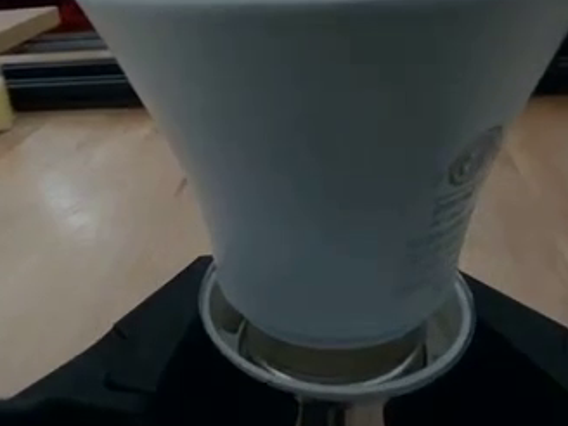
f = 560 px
fingertip-to-bulb distance: 7.4 cm
